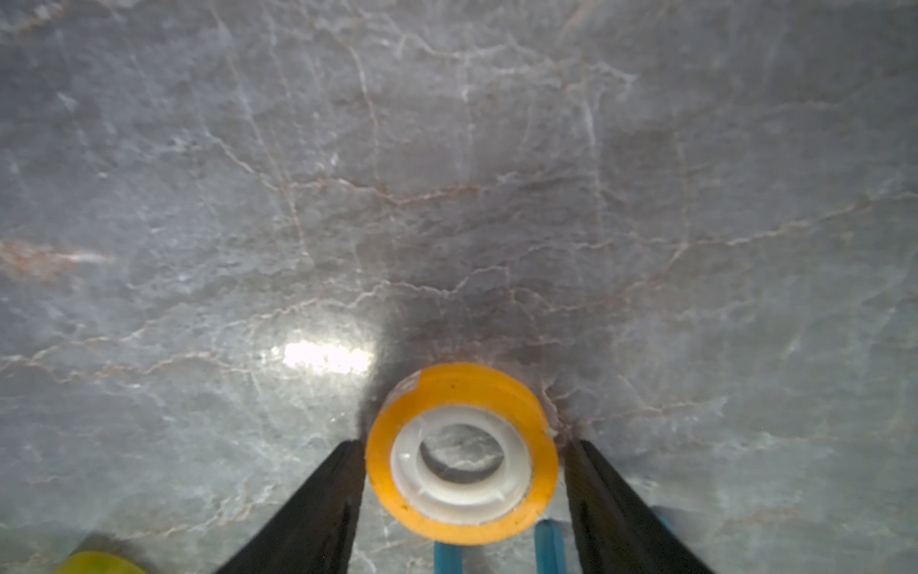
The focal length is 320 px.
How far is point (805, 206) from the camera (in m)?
0.074
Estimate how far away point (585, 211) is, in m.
0.077
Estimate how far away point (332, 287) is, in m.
0.086
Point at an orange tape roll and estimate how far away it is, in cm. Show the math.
Position in the image: (460, 393)
Edge pixels: (380, 413), (550, 498)
Size in the image = √((550 − 380)² + (498 − 413)²) = 190 px
True size ≈ 5.3 cm
Distance = focal length × true size / size in the image = 320 × 5.3 / 190 = 8.9 cm
